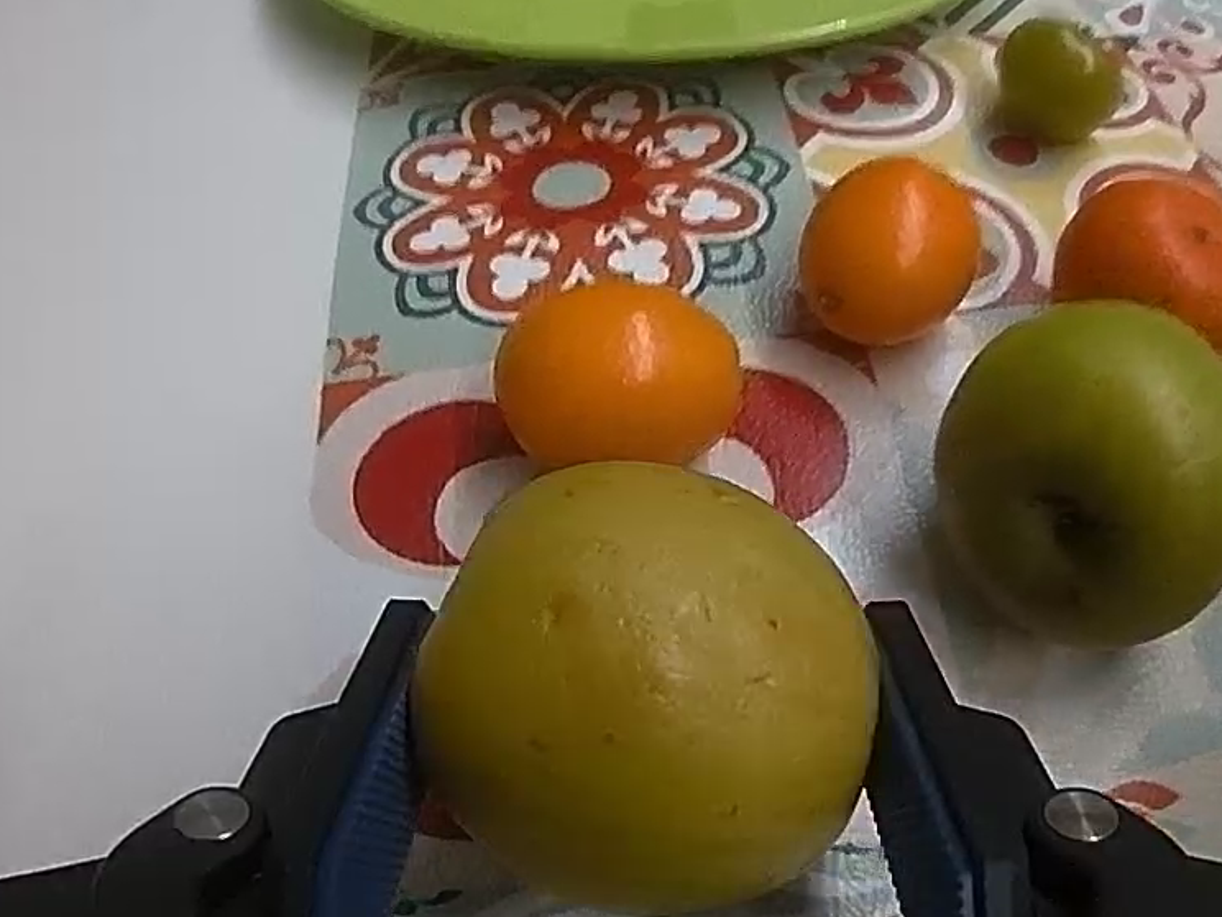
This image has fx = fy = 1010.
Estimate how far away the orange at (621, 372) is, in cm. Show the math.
Physical size: about 3.8 cm
Edge pixels: (493, 376), (739, 369)
Apparent size = sqrt((739 - 493)^2 + (376 - 369)^2) = 246 px
Depth = focal length * physical size / apparent size = 1010 * 3.8 / 246 = 15.6 cm
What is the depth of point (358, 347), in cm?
18.6
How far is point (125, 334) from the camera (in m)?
0.191
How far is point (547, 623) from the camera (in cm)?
8.9
